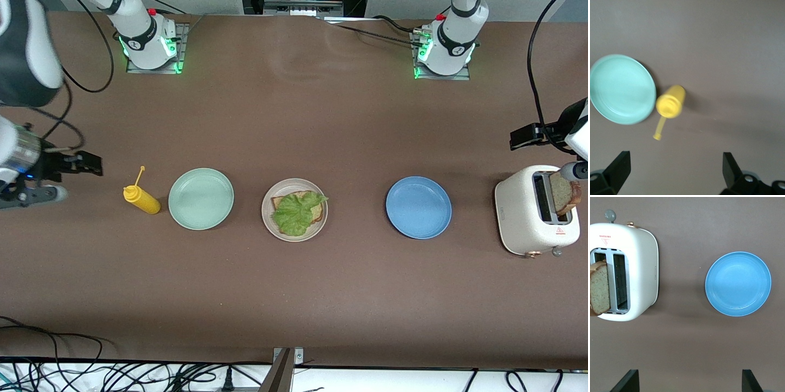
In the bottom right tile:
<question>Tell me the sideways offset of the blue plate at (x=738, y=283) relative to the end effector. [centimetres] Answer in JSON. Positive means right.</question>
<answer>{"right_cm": 12}</answer>
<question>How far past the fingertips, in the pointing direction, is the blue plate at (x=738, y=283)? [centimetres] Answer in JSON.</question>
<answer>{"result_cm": 39}</answer>
